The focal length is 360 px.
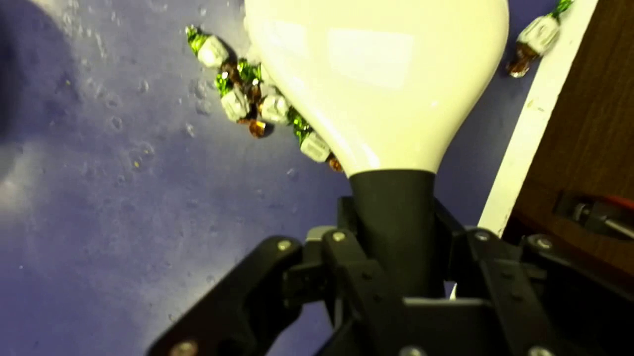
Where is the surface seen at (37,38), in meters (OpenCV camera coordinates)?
(-0.239, -0.119, 0.308)

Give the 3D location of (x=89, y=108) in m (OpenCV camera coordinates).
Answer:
(-0.198, -0.061, 0.313)

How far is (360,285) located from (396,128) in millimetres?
70

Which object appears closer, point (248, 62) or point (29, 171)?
point (248, 62)

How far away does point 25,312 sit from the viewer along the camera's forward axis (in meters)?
0.360

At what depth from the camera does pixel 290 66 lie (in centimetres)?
14.6

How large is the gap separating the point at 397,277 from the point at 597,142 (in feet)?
3.513

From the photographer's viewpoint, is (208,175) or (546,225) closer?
(208,175)

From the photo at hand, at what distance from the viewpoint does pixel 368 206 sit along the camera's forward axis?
0.463 feet

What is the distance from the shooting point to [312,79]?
0.144 m

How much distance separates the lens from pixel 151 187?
0.318 metres

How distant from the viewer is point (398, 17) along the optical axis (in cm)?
13.7

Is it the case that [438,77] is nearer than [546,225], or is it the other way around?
[438,77]

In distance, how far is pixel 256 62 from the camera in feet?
0.931

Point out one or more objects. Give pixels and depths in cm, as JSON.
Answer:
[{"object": "brush", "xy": [386, 109], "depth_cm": 14.1}]

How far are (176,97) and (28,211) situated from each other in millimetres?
186

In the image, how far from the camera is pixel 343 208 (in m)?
0.152

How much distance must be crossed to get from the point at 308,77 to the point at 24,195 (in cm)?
33.5
